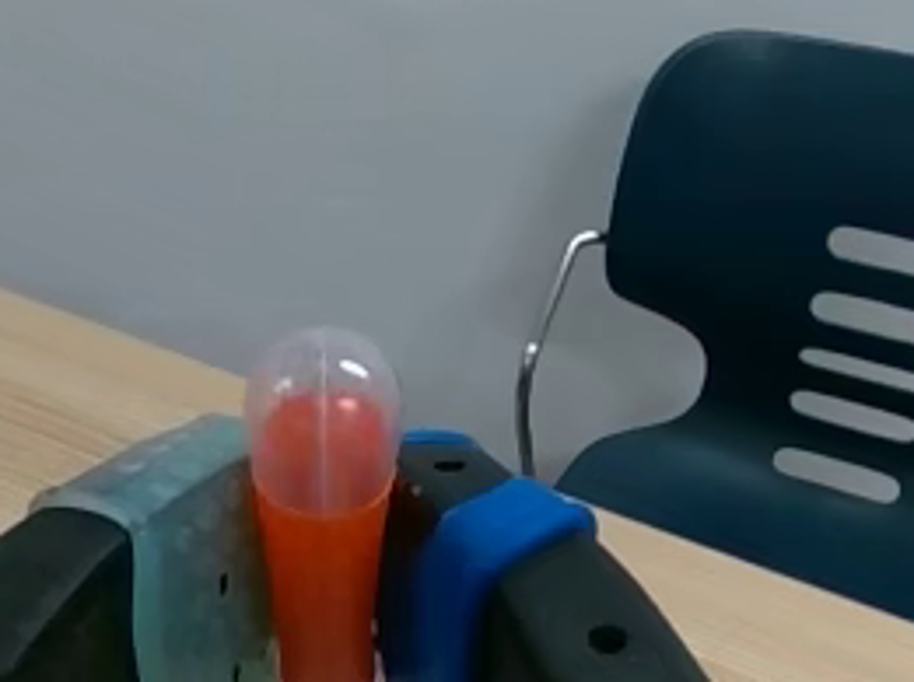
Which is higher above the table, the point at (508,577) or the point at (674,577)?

the point at (508,577)

